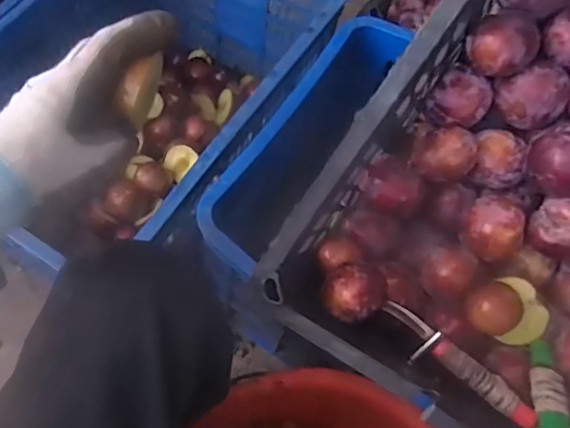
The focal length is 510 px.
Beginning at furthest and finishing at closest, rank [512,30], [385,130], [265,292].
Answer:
1. [385,130]
2. [512,30]
3. [265,292]

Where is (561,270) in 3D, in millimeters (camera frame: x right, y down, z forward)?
(263, 55, 557)

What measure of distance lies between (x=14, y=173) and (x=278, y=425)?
574mm

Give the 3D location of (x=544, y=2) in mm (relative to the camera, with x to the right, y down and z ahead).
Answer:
(227, -190, 505)

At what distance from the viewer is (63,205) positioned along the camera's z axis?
0.285 metres

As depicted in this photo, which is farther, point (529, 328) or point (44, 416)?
point (529, 328)

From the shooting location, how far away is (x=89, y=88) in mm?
278

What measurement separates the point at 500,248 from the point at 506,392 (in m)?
0.127

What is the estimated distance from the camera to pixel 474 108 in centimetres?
51.4

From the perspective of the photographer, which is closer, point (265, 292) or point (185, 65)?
point (265, 292)

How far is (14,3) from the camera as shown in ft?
2.169

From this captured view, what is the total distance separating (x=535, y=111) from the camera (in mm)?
518

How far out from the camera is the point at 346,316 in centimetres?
46.5

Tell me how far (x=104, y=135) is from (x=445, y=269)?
356mm

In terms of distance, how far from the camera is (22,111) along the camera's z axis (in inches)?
10.49

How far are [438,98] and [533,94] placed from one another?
79 mm

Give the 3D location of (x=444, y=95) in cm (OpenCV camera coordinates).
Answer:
(14.6, -11.2, 51.8)

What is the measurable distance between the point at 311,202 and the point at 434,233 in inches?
7.51

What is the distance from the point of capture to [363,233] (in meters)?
0.553

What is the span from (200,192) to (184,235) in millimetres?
56

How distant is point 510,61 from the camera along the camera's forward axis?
0.493 metres

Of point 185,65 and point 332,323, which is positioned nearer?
point 332,323

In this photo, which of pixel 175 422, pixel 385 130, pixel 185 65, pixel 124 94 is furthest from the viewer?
pixel 185 65
